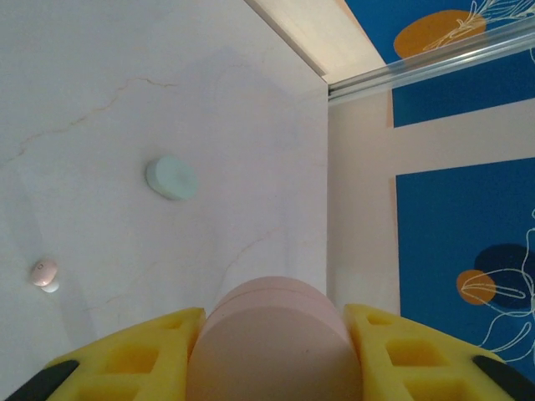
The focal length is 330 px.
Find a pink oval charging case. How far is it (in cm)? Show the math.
Position in the image: (276, 342)
Edge pixels: (198, 338), (349, 338)
Span in pixels = 349 - 198 = 151 px
Real span ≈ 3.4 cm
Distance from the camera = focal length × real span / span in pixels = 330 × 3.4 / 151 = 7.4 cm
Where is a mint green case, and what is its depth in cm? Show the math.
Position in the image: (171, 177)
Edge pixels: (146, 165), (196, 190)
Span in pixels = √((196 - 146)² + (190 - 165)²) = 56 px
Real span ≈ 6.2 cm
Distance from the camera = focal length × real span / span in pixels = 330 × 6.2 / 56 = 36.5 cm
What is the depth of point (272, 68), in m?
0.593
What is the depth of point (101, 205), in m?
0.324
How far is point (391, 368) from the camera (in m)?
0.061
